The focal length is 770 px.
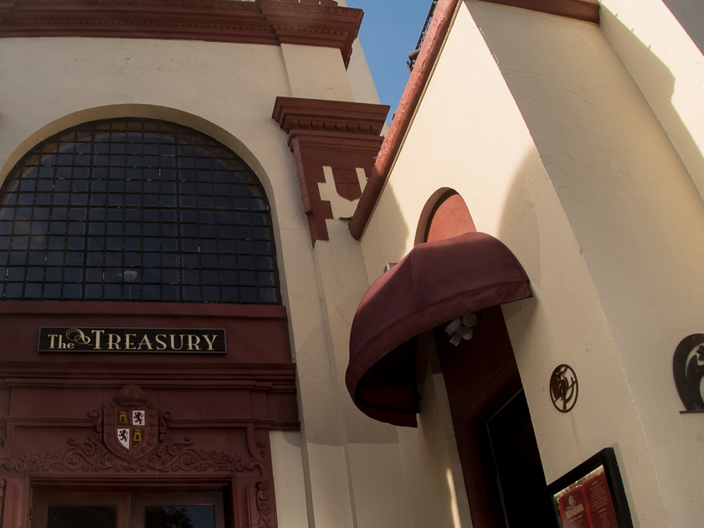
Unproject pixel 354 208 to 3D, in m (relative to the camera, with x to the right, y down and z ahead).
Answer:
(-0.05, -0.69, 10.29)

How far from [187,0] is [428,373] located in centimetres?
752

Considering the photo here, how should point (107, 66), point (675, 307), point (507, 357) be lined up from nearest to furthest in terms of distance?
point (675, 307)
point (507, 357)
point (107, 66)

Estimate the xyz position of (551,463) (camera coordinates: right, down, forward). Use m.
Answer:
(1.40, 1.49, 5.97)

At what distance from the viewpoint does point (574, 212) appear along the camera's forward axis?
19.9 ft

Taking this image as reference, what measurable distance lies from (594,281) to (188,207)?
599 cm

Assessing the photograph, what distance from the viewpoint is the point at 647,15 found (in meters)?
7.29

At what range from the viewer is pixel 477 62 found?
722 cm

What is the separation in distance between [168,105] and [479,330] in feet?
19.7

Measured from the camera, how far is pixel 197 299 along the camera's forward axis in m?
9.22

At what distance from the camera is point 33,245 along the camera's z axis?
9.21m

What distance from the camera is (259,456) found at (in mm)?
8045

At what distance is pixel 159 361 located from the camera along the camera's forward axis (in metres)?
8.25

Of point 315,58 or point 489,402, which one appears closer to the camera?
point 489,402

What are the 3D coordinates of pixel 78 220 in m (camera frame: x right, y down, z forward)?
(-3.59, -0.59, 9.64)

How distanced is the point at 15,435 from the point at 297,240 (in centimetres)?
430

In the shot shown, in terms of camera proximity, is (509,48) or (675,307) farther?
(509,48)

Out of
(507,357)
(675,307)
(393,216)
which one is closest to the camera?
(675,307)

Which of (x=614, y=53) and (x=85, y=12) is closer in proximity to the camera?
(x=614, y=53)

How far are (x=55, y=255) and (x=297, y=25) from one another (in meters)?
5.73

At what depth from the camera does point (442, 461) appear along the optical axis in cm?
797

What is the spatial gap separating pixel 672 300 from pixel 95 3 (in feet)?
31.9

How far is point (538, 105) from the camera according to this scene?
6.77 meters
